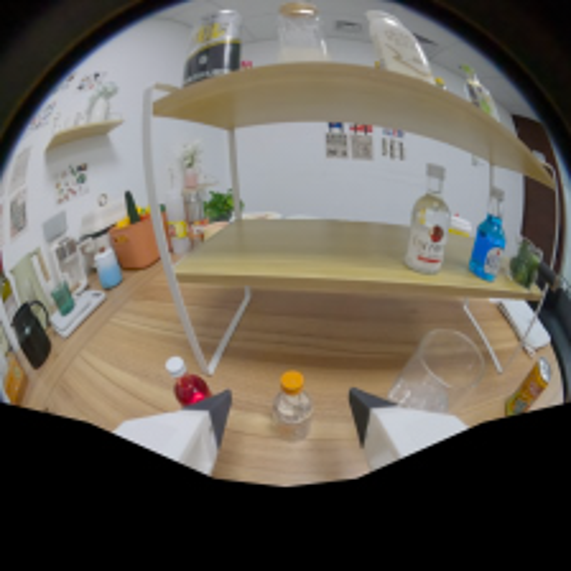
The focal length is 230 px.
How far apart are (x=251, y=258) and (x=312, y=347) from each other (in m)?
0.175

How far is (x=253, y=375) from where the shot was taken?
0.278m

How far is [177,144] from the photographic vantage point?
42.99 inches

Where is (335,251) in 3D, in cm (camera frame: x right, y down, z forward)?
(5.0, -3.7, 22.0)

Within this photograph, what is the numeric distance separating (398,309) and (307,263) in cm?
28.2

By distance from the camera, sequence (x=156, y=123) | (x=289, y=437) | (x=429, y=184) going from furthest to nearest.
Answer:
(x=156, y=123), (x=289, y=437), (x=429, y=184)

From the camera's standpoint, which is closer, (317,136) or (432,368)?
(432,368)

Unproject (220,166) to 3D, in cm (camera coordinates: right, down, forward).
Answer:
(-58.0, -107.2, 172.0)

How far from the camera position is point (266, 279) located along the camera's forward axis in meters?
0.182

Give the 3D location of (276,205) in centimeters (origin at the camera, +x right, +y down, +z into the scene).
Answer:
(-8.1, -73.5, 190.6)

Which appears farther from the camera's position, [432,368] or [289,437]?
[289,437]

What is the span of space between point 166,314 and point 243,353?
0.198 m

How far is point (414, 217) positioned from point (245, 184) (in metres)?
1.953

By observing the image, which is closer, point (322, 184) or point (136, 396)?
point (136, 396)

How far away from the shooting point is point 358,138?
1.490 m

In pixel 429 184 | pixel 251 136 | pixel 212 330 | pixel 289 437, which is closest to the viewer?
pixel 429 184

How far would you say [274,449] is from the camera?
18.7 centimetres

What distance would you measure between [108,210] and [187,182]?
77.7 centimetres

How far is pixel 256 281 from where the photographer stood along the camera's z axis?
7.29 inches

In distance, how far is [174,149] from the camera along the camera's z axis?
42.70 inches

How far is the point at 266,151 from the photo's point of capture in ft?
5.483

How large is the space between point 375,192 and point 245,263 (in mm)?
1883

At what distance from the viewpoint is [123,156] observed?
703mm
